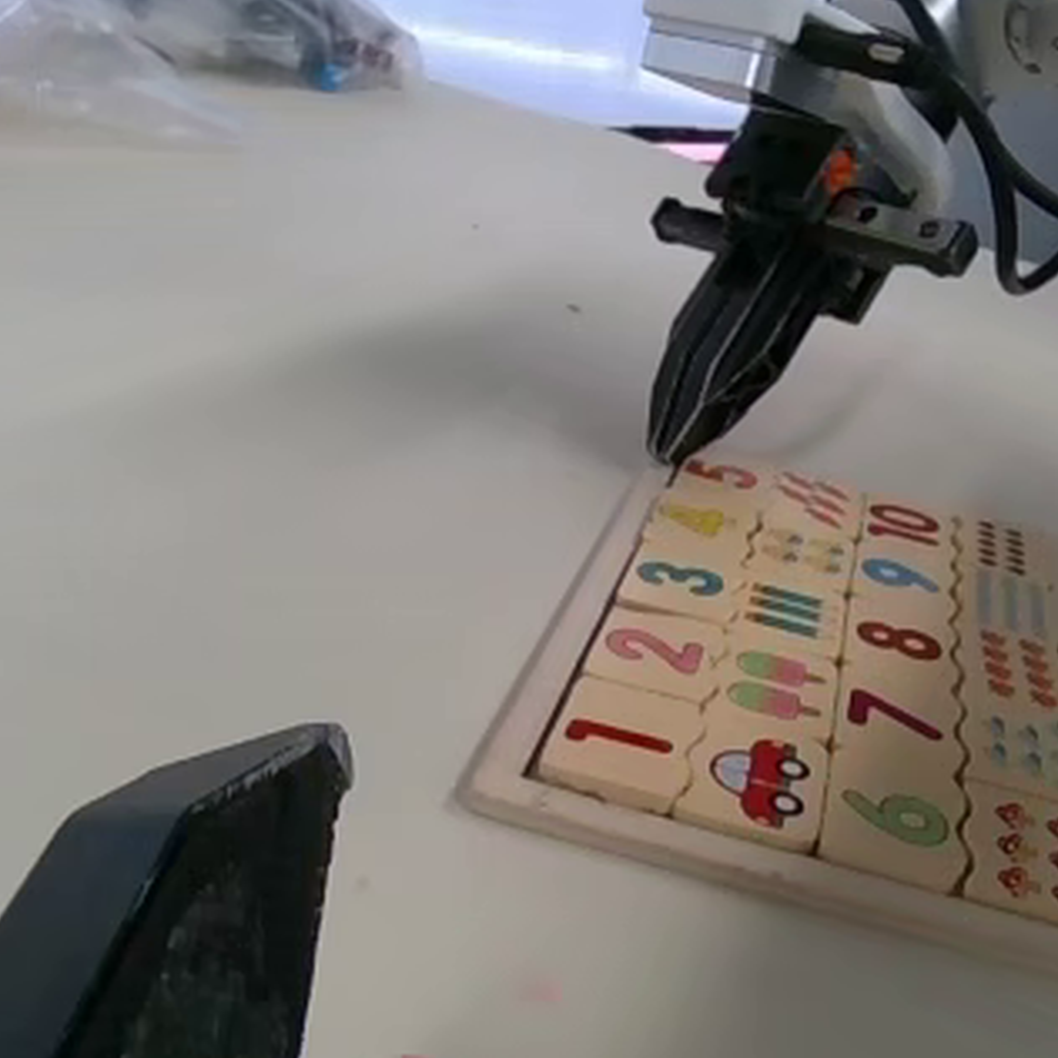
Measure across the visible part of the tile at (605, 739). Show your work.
Actual size ≈ 2.6 cm
Opposite edges: (554, 725), (686, 762)
Apparent size = √((686 - 554)² + (762 - 725)²) = 137 px
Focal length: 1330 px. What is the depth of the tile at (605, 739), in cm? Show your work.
Depth = focal length × actual size / apparent size = 1330 × 2.6 / 137 = 25.2 cm
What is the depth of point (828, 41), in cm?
33.9
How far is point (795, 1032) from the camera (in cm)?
20.3
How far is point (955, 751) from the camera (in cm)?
28.4
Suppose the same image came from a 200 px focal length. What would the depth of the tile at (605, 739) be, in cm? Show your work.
Depth = focal length × actual size / apparent size = 200 × 2.6 / 137 = 3.8 cm
